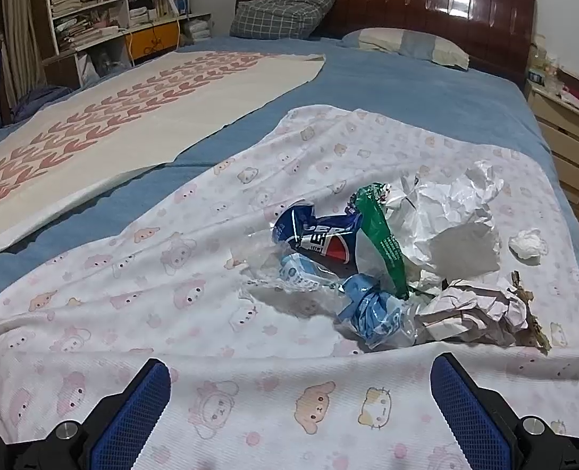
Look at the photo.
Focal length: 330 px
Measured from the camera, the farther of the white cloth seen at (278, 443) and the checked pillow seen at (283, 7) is the checked pillow.
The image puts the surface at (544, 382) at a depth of 18 centimeters.
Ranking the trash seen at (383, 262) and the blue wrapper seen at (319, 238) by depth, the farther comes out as the blue wrapper.
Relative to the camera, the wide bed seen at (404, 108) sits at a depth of 67 centimeters.
